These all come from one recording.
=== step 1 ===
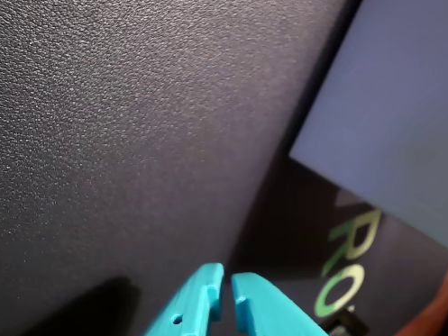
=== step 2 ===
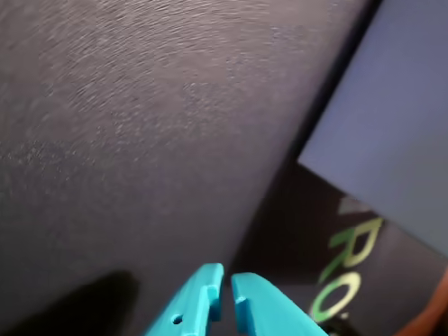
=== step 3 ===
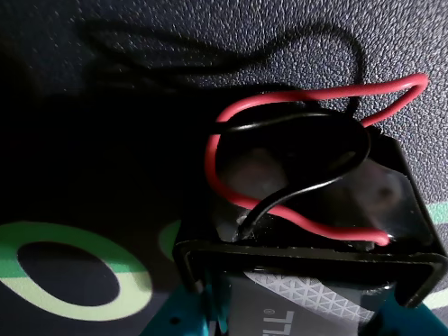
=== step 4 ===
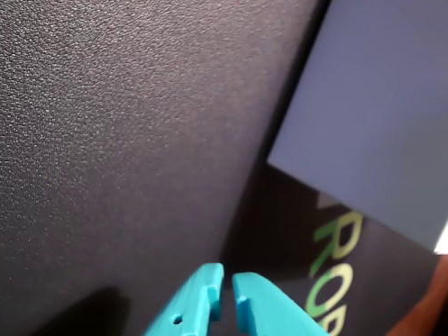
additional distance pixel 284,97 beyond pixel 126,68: 41mm
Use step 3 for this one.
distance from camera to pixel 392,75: 89mm
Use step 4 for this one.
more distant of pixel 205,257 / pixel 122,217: pixel 205,257
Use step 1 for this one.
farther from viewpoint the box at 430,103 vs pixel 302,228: pixel 302,228
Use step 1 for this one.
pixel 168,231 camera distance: 121mm
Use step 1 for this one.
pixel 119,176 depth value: 104mm
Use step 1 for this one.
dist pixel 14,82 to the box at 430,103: 126mm
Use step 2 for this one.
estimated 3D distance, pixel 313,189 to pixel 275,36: 73mm
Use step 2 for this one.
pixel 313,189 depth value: 155mm
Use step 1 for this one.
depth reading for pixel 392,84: 120mm
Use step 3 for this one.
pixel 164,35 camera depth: 86mm
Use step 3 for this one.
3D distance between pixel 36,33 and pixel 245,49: 55mm
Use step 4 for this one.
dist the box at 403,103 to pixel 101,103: 100mm
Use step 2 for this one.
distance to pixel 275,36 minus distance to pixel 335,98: -21mm
